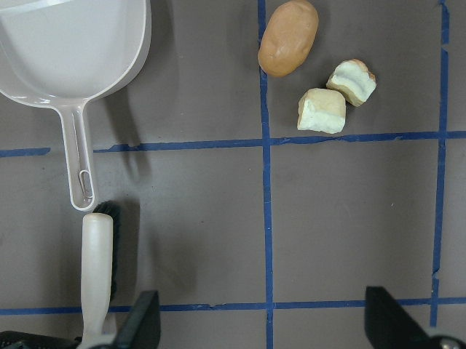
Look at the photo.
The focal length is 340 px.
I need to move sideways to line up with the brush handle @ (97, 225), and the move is 18.5 centimetres to the left.
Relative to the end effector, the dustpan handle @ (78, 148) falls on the left.
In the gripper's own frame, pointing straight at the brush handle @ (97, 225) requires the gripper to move down.
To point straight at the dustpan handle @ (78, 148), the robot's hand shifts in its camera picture up.
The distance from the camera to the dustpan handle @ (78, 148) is 39.7 centimetres.
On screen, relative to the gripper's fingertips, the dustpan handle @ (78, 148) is higher.
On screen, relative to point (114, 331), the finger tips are higher.
